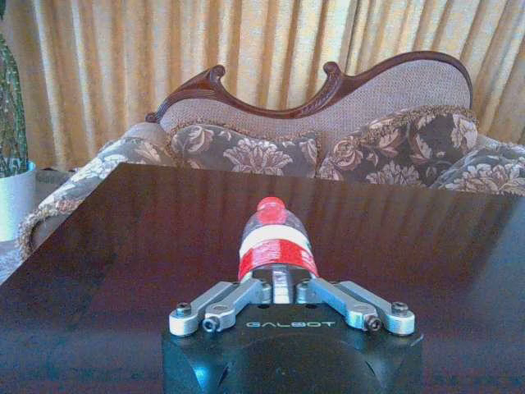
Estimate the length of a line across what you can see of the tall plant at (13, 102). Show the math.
Real span ≈ 52.6 cm
Opposite edges: (13, 59), (13, 174)
Apparent span = 174 - 59 = 115 px
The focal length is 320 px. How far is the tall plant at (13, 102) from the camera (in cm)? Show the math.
Depth = focal length * real span / apparent span = 320 * 52.6 / 115 = 146.4 cm
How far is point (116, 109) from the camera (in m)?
2.145
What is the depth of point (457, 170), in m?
1.299
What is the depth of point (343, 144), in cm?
150.3
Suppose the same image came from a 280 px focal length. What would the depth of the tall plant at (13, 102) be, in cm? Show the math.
Depth = focal length * real span / apparent span = 280 * 52.6 / 115 = 128.1 cm
